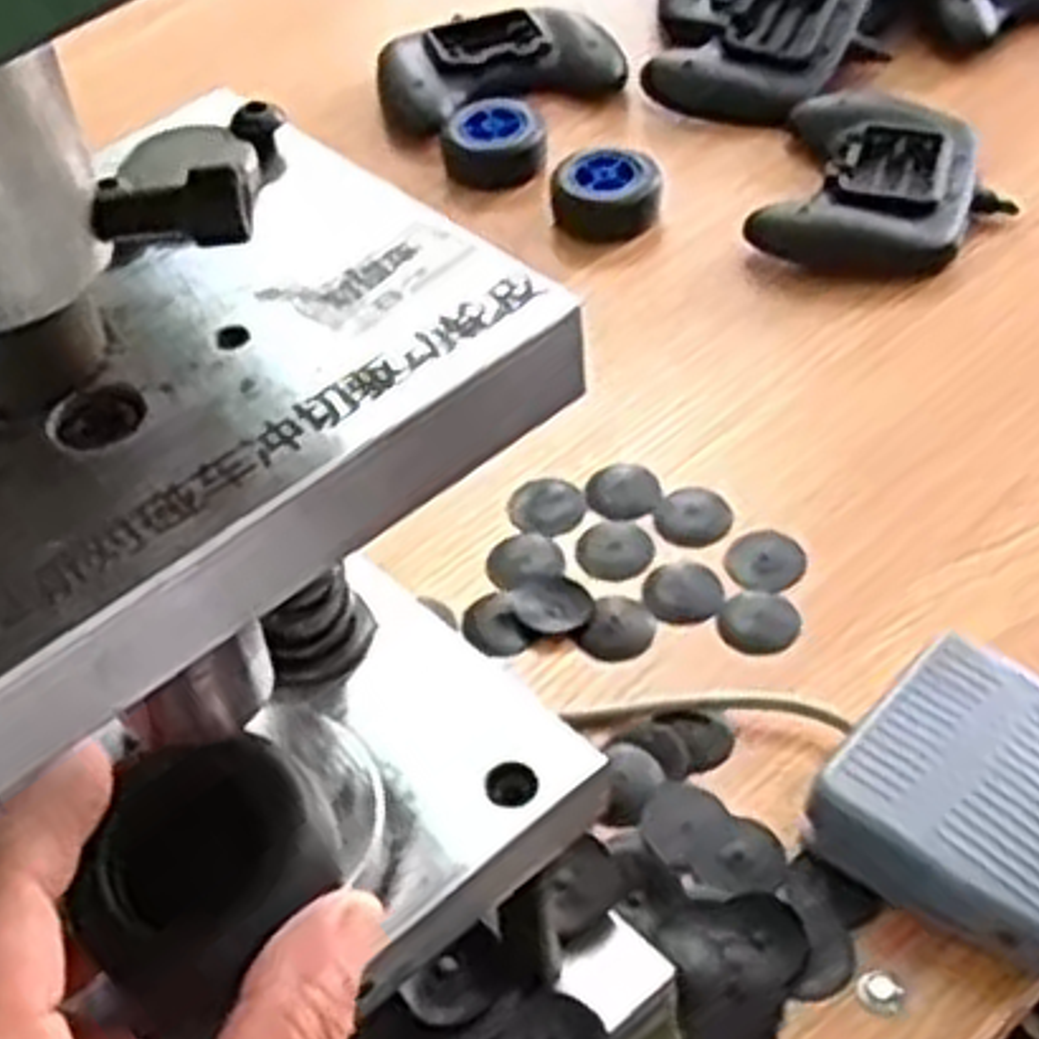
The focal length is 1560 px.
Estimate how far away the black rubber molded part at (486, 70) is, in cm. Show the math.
Edges: (378, 96), (616, 40)
Physical span ≈ 13.3 cm
Span in the image = √((616 - 378)² + (96 - 40)²) = 244 px
Depth = focal length · physical span / span in the image = 1560 · 13.3 / 244 = 85.0 cm
